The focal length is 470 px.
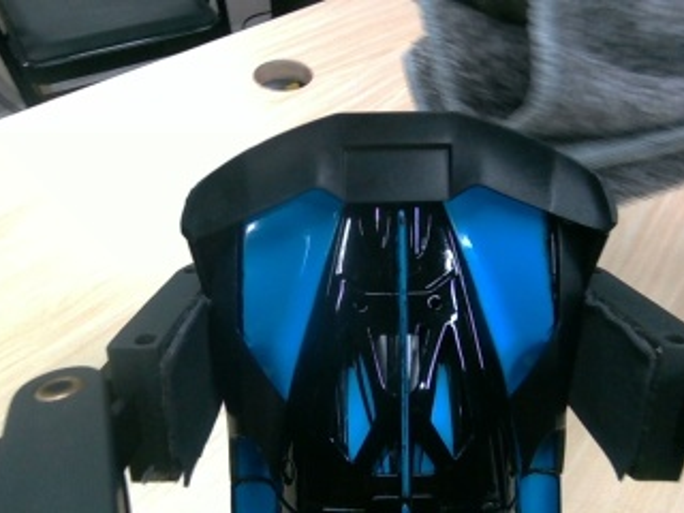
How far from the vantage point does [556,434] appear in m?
0.077

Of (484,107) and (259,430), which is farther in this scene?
(484,107)

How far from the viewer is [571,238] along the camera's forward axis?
74 millimetres

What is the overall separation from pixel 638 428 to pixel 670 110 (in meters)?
0.120

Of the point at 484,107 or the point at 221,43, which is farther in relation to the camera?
the point at 221,43

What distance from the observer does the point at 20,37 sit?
34.06 inches

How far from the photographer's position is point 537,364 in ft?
0.239

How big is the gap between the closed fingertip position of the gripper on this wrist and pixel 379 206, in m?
0.043

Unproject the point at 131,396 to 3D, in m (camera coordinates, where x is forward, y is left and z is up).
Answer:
(0.064, 0.029, -0.019)

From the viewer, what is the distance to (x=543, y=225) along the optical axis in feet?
0.242

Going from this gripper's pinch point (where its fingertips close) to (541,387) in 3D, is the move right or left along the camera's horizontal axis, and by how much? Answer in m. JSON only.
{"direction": "right", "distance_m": 0.022}

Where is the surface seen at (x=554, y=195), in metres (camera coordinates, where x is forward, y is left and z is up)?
(0.072, -0.033, 0.010)

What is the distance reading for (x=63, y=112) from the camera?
34.6cm

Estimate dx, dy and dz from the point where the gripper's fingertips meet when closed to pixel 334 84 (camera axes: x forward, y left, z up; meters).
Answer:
(0.277, 0.016, 0.153)

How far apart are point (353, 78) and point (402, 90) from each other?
44mm

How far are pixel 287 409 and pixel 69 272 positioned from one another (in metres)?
0.233

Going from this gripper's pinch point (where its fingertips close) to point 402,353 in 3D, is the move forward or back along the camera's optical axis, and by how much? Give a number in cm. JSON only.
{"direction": "back", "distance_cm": 4.2}

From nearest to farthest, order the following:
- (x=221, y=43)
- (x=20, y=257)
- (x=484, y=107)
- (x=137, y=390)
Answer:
(x=137, y=390) → (x=484, y=107) → (x=20, y=257) → (x=221, y=43)

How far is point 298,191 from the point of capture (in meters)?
0.071

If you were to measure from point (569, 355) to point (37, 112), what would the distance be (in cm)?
39.7

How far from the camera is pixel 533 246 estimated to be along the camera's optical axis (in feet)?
0.241

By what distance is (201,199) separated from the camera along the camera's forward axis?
0.245ft

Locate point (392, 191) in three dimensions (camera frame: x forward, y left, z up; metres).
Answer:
(0.073, -0.008, 0.010)

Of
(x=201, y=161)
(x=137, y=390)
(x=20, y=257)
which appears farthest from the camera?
(x=201, y=161)

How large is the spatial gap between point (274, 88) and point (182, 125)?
0.083m

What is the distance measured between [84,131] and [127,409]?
1.092 ft

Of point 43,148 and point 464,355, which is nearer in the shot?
point 464,355
